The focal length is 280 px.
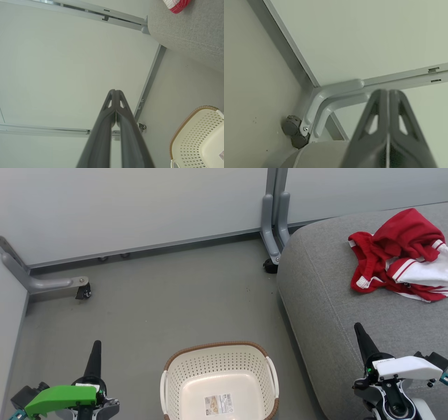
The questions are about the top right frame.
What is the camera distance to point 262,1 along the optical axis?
92.1cm

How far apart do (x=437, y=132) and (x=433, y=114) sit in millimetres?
103

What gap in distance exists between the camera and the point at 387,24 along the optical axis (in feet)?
2.671

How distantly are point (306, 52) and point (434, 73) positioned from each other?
42.2 centimetres

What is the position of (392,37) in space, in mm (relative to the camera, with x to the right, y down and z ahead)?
(172, -142, 837)

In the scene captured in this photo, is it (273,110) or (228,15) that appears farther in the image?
(273,110)

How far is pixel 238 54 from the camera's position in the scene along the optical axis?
79.1 cm

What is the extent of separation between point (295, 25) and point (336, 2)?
0.498 ft

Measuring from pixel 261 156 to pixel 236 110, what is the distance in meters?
0.142

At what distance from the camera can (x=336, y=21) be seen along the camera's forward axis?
839 millimetres

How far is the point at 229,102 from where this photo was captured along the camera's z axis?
2.410 ft

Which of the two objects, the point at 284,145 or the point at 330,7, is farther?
the point at 284,145

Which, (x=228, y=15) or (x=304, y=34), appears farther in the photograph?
(x=304, y=34)

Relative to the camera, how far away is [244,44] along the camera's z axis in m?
0.824

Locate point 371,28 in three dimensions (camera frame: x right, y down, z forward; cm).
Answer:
(10.8, -16.5, 83.2)

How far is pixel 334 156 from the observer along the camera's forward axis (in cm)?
70.0

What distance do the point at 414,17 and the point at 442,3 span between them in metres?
0.087

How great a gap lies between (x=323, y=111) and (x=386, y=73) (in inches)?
10.30

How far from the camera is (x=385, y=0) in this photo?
0.768m

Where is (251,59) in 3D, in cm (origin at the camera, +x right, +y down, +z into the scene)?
(-23.2, -6.9, 83.3)

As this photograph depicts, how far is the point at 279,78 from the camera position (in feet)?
3.074
